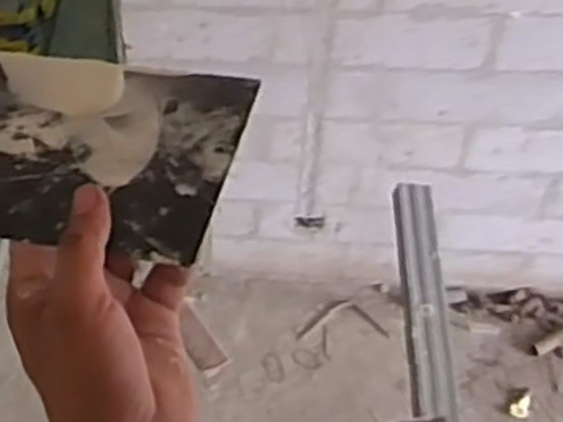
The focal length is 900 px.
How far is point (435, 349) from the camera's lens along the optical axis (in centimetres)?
201.2

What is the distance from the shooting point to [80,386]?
1.290 ft

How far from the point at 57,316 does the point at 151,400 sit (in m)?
0.057

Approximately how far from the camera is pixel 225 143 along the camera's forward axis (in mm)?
447

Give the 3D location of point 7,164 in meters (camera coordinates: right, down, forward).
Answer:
(-0.139, -0.023, 0.445)

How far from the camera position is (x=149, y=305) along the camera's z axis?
0.462 meters

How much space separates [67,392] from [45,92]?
156 millimetres

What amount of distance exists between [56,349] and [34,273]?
44 millimetres

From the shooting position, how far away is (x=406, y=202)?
7.602ft

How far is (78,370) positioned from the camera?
15.47 inches

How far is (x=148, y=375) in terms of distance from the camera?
0.416 m

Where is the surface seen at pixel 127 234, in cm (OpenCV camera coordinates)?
(-7.4, 1.2, 43.7)

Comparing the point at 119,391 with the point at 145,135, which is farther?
the point at 145,135

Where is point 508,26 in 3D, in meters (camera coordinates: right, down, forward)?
(0.662, -0.554, 2.850)

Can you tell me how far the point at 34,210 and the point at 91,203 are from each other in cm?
3.3

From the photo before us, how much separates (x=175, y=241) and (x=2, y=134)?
107mm

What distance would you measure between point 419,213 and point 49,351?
1894 millimetres

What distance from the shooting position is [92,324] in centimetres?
39.4

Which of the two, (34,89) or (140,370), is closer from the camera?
(140,370)

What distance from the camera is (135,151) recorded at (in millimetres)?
446
